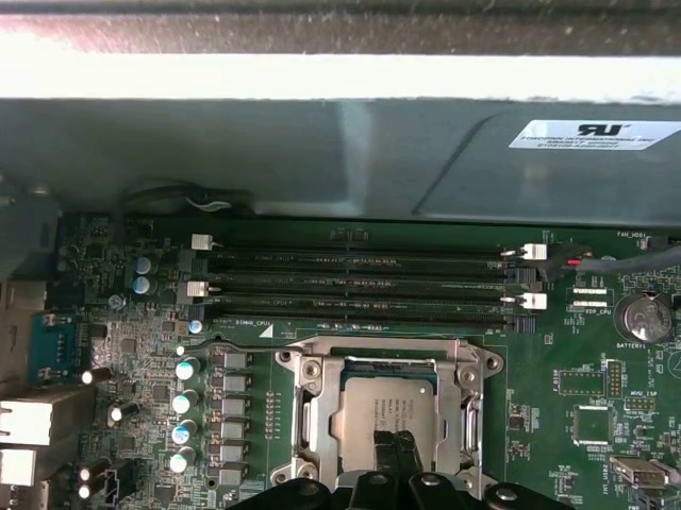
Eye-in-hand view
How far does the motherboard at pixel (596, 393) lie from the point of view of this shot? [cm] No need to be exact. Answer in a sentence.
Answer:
The motherboard at pixel (596, 393) is at a depth of 19 centimetres.
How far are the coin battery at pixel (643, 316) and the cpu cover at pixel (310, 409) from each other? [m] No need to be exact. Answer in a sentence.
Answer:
The coin battery at pixel (643, 316) and the cpu cover at pixel (310, 409) sit about 0.15 metres from each other.
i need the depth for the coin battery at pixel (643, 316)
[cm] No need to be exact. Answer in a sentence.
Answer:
The coin battery at pixel (643, 316) appears at a camera distance of 18 centimetres.
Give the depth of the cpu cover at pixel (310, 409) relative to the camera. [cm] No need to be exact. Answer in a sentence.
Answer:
The distance from the camera to the cpu cover at pixel (310, 409) is 19 centimetres.
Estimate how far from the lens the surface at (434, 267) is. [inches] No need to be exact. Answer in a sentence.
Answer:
The depth of the surface at (434, 267) is 8 inches.
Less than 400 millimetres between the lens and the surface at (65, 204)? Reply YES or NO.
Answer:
YES
